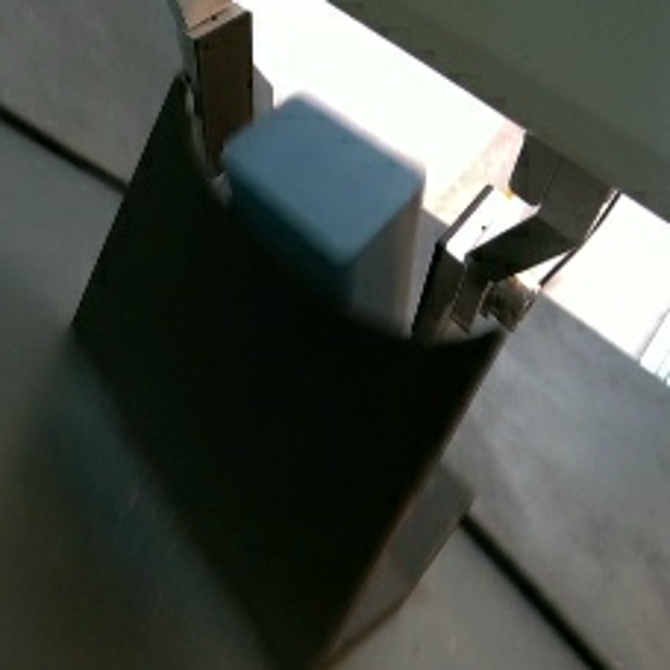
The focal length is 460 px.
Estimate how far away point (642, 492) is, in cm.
30.4
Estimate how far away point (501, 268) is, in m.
0.100
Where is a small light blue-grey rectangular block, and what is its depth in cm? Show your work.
Pixel: (336, 204)
Edges: (234, 140), (413, 258)
Size in pixels = √((413 − 234)² + (258 − 140)²) = 214 px
Actual size ≈ 5.6 cm
Depth = focal length × actual size ÷ size in pixels = 460 × 5.6 ÷ 214 = 12.0 cm
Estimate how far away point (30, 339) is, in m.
0.139
